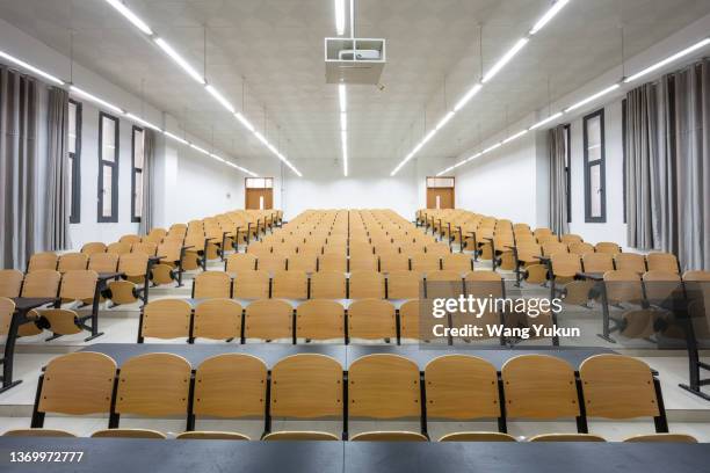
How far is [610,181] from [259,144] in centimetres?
1204

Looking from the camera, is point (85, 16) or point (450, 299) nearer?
point (450, 299)

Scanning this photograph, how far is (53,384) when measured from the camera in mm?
2148

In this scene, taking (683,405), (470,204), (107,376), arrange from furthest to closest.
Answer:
(470,204) → (683,405) → (107,376)

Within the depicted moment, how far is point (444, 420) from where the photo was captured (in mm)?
2850

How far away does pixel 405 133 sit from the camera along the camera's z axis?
12969 mm

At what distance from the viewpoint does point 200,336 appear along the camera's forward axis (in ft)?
10.7

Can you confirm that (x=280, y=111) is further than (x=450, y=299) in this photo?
Yes

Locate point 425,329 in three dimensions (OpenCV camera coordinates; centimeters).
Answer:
(67, 89, 346)

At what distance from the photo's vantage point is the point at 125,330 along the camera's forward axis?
4406 millimetres

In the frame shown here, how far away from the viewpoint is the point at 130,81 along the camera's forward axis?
808cm

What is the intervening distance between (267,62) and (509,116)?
25.1ft

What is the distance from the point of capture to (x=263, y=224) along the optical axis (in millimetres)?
11742

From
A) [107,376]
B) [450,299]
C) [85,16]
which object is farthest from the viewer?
[85,16]

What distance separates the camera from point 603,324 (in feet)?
14.1

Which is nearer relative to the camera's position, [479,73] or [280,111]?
[479,73]

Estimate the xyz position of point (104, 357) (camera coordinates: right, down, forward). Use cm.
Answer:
(-150, 73, 217)

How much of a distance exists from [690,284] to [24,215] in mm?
9596

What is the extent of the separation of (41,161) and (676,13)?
1058cm

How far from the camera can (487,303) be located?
4.03 metres

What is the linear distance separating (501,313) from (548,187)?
8.21m

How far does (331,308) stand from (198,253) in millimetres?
4559

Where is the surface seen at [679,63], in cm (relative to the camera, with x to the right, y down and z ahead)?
(515, -276, 574)
